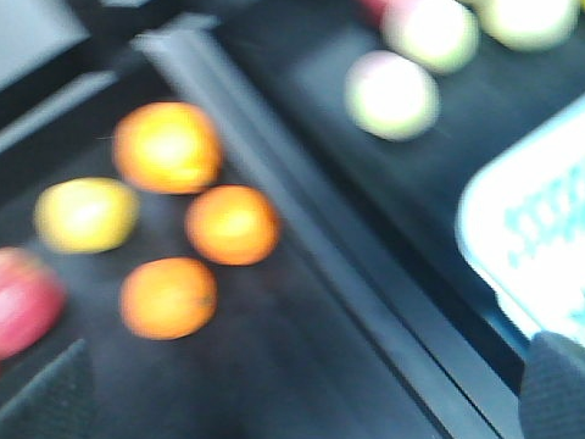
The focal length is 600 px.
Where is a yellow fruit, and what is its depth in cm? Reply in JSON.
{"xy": [87, 216], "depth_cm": 59.6}
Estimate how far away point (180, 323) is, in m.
0.536
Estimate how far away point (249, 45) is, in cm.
74.7
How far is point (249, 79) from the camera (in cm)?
70.6
